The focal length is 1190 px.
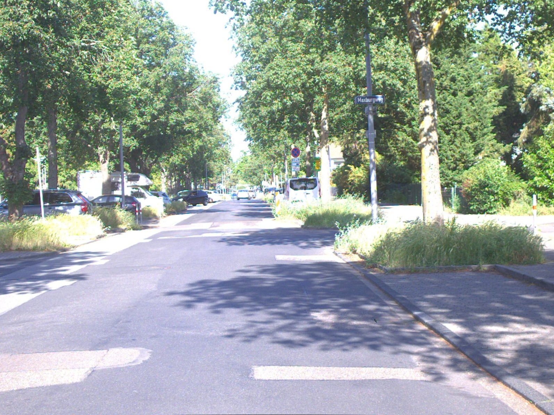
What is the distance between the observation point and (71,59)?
4119cm

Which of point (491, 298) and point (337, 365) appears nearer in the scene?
point (337, 365)

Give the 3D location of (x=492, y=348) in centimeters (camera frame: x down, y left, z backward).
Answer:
(131, -201, -1112)

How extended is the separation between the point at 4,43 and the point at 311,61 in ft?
58.6

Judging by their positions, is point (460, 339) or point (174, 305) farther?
point (174, 305)

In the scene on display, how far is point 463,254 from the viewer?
19857 millimetres

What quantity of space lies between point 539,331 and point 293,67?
1506 inches

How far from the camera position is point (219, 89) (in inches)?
2633

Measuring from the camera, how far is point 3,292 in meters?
18.8

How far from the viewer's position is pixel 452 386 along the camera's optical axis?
931 cm

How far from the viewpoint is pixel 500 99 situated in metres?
64.2

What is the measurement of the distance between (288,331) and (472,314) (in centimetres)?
255

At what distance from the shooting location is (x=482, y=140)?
59.8 metres

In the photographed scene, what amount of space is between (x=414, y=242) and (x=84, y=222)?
21625 millimetres

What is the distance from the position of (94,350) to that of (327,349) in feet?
7.26

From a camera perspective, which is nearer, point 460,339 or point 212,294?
point 460,339

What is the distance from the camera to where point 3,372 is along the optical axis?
10.3 metres

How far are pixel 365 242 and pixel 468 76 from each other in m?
34.7

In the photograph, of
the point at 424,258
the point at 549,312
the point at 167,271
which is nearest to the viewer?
the point at 549,312

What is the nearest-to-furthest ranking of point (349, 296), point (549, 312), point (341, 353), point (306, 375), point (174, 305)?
point (306, 375) → point (341, 353) → point (549, 312) → point (174, 305) → point (349, 296)

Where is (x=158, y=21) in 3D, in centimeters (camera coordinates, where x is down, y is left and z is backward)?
(-1006, 643, -6442)

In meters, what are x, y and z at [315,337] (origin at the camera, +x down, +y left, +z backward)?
(1.32, -0.40, -12.23)

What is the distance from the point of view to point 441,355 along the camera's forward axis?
11040mm
